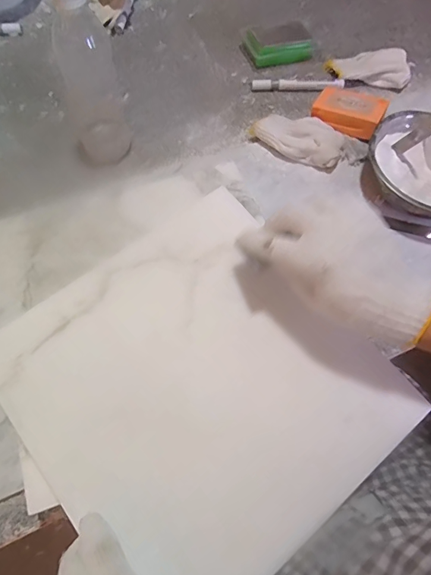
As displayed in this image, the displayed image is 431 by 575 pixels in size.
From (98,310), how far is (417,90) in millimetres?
596

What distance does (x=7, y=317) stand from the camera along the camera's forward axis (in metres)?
0.38

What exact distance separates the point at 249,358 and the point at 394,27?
663mm

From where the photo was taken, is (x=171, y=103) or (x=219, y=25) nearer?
(x=171, y=103)

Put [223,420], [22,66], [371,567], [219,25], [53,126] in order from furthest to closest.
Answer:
1. [219,25]
2. [22,66]
3. [53,126]
4. [223,420]
5. [371,567]

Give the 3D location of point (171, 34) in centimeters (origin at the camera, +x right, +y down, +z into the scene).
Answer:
(-7.5, -42.8, 66.1)

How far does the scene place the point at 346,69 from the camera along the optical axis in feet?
2.00

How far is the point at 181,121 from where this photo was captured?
574 millimetres

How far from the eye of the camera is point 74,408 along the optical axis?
1.117 ft

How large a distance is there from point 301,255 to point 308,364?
12.0cm

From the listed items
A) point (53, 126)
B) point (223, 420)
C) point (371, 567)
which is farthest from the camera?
point (53, 126)

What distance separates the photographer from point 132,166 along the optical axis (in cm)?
52.0

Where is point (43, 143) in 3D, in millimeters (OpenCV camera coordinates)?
(-243, -204, 541)

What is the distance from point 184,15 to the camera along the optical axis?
688 millimetres

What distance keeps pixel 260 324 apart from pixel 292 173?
0.23m

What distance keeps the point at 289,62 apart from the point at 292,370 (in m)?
0.51

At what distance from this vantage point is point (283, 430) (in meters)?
0.37

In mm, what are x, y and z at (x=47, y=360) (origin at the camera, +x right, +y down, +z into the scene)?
(-152, 66, 346)

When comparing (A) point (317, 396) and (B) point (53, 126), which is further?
(B) point (53, 126)

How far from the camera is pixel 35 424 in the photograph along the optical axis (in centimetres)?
32.5

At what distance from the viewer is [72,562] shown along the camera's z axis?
285 millimetres

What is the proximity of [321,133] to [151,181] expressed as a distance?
230 mm
